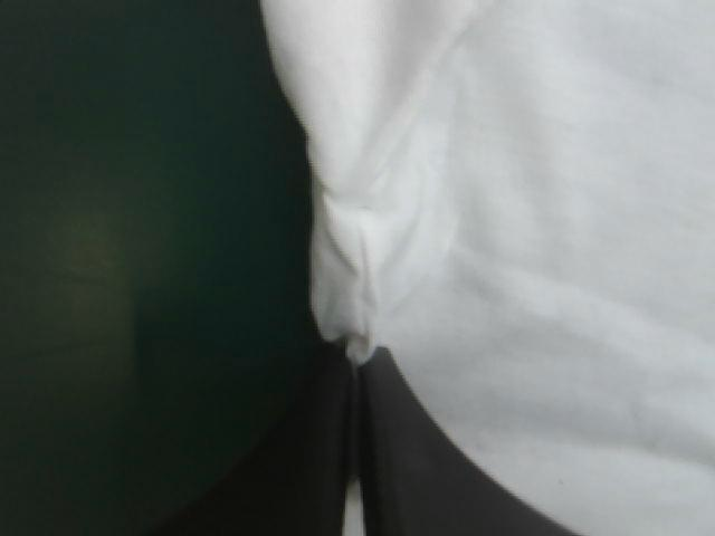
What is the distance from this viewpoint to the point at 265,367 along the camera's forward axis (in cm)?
11.5

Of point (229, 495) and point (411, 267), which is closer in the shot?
point (229, 495)

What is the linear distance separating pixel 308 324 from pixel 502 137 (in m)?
0.056

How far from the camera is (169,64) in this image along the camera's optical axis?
0.334ft

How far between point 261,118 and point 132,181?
2.8 cm

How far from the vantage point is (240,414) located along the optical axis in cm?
11.8

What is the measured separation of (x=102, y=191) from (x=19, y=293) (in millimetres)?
27

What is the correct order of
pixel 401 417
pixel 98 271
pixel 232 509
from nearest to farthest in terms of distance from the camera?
pixel 232 509, pixel 401 417, pixel 98 271

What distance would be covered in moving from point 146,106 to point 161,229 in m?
0.023

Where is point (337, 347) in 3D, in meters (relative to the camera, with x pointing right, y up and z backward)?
(-0.003, -0.022, -0.113)

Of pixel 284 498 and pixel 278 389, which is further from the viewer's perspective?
pixel 278 389

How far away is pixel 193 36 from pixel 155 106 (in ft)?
0.048

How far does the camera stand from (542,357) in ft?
0.403

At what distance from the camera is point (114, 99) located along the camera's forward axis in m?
0.103

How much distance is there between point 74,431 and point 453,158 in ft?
0.325

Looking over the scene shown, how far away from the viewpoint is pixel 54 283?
0.111 m

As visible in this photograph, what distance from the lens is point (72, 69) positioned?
102mm

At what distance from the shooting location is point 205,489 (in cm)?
12.2

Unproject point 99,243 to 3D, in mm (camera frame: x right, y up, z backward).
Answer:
(-50, -1, -109)

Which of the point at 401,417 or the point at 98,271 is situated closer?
the point at 401,417

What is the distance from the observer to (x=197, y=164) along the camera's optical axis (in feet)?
0.347

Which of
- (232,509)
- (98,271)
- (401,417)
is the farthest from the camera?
(98,271)

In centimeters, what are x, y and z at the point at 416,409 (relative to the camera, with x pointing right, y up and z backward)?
(1.0, -2.7, -9.0)
